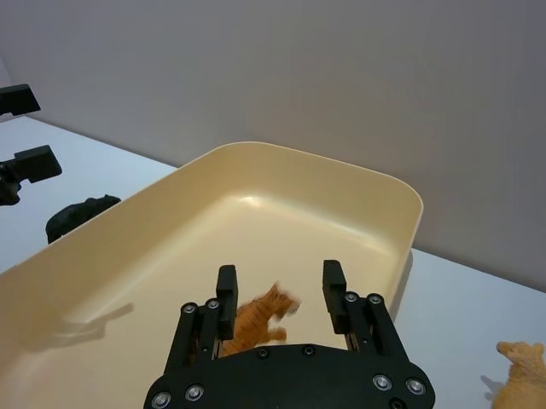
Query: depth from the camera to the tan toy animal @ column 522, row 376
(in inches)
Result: Looks like 8.3 in.
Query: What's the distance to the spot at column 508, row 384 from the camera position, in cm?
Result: It's 21.6 cm away.
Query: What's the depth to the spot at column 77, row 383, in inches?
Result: Maybe 10.1 in.
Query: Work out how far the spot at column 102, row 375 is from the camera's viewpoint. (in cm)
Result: 26.3 cm from the camera.
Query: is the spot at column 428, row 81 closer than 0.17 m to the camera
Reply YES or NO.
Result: NO
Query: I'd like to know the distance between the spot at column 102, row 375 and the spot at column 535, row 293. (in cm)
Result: Straight line: 40.5 cm.
